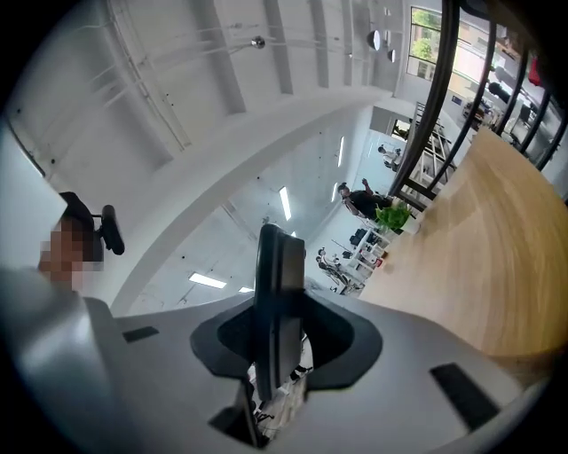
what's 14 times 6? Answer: 14 times 6 is 84.
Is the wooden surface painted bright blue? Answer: No, it has a light natural wood colour.
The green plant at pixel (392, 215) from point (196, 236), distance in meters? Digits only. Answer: 2.95
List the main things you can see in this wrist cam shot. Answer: I can see a dark gripper, a light wooden surface, a green plant, black railings, ceiling lights, a window and some people.
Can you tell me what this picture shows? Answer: It's a fisheye view past a dark gripper into a bright white indoor space, with a light wooden surface and black railings on the right, a potted green plant, and people in the background.
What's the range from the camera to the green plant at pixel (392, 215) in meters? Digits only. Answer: 0.64
